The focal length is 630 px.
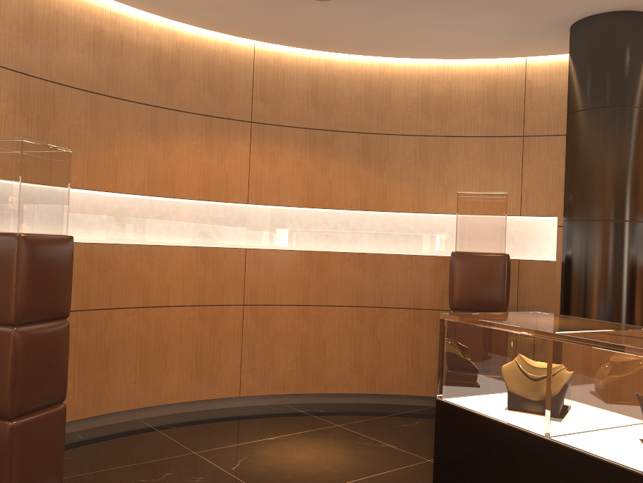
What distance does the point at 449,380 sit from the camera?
2.69 m

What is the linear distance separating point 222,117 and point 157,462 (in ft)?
9.59

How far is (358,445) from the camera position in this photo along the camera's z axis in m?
4.76

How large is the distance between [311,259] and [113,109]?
7.24 feet

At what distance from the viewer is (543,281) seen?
578 centimetres

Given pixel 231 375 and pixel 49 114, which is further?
pixel 231 375

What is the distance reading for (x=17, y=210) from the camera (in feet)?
10.7

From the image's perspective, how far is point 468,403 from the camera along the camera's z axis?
259 cm

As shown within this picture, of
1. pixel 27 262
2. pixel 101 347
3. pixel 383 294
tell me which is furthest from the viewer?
pixel 383 294

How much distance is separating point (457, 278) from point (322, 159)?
1.72 metres

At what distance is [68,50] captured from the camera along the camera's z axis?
4.57m

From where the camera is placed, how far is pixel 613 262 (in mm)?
4597

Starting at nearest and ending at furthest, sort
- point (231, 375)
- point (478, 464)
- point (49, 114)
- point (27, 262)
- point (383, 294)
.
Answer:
point (478, 464), point (27, 262), point (49, 114), point (231, 375), point (383, 294)

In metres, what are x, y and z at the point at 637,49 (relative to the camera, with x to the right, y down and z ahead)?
(2.31, -1.40, 4.61)

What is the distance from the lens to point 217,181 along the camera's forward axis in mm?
5528

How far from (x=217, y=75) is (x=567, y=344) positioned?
4.19 m

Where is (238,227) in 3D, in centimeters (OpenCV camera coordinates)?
(-75, -12, 564)

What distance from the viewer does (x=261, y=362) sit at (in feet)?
18.9

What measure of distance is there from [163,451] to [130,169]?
2.19 meters

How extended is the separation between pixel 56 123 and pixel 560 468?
396 centimetres

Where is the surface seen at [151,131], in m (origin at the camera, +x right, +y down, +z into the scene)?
(-1.40, -0.91, 5.14)

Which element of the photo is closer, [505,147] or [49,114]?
[49,114]

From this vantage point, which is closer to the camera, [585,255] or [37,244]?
[37,244]
